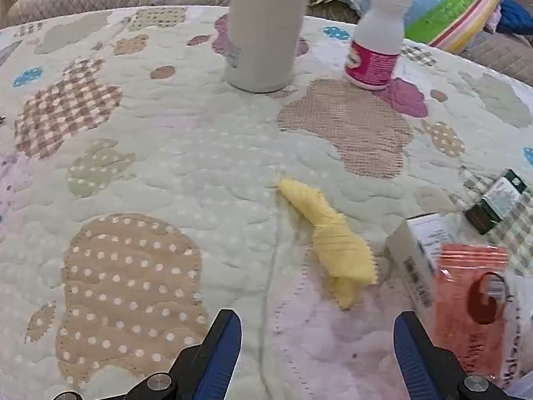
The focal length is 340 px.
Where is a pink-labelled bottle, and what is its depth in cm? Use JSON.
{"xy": [376, 43], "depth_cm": 26.7}
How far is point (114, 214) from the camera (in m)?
0.190
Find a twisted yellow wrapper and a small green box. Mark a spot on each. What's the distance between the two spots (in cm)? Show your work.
Twisted yellow wrapper: pixel (335, 244), depth ≈ 19.2 cm
Small green box: pixel (496, 201), depth ≈ 23.3 cm
Gap in the image plane ≈ 13.2 cm
Depth gap = 23.3 - 19.2 = 4.1 cm
Total distance = √(gap in the image plane² + depth gap²) = √(13.2² + 4.1²) = 13.8 cm
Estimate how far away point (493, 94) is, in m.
0.376
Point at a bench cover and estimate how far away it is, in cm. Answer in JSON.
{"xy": [147, 187], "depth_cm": 20.6}
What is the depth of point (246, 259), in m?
0.195
